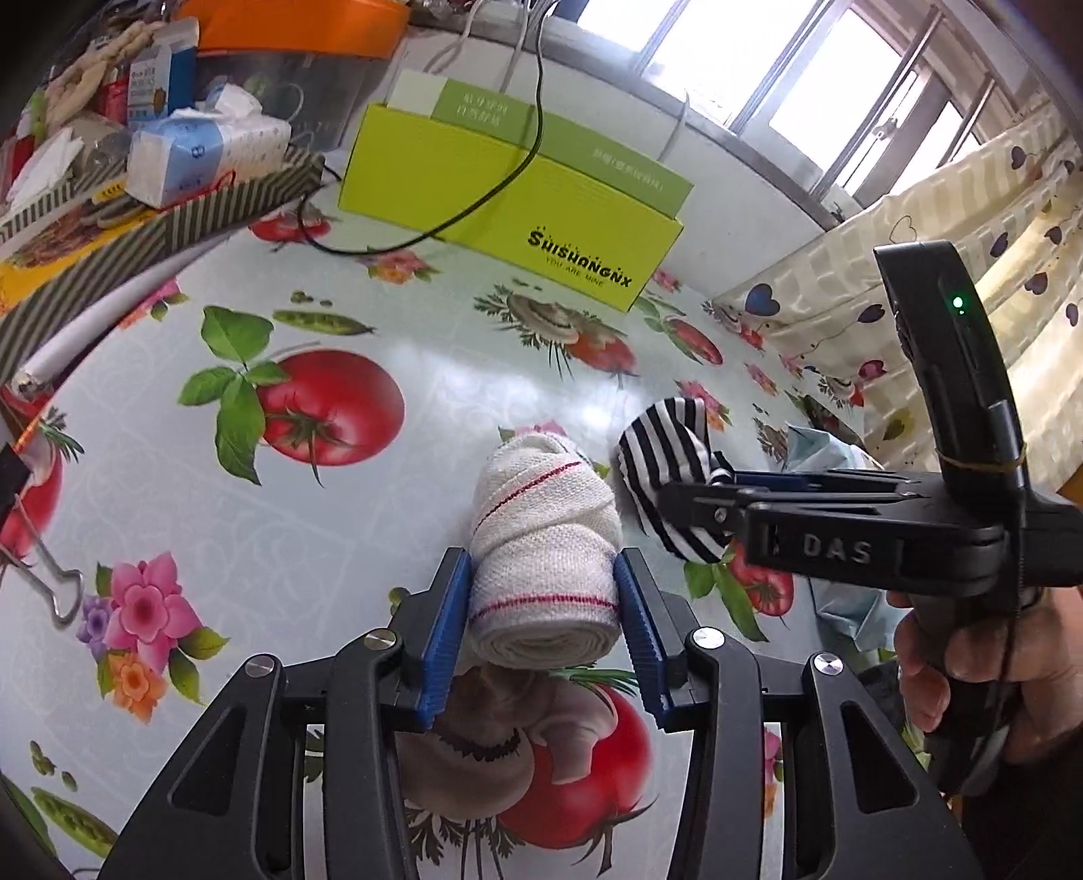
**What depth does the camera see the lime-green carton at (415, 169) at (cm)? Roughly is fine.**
25 centimetres.

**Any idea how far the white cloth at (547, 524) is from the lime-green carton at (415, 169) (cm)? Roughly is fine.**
29 centimetres.

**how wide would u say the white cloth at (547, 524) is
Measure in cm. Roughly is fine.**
4 centimetres.

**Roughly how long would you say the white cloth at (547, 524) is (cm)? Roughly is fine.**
7 centimetres.

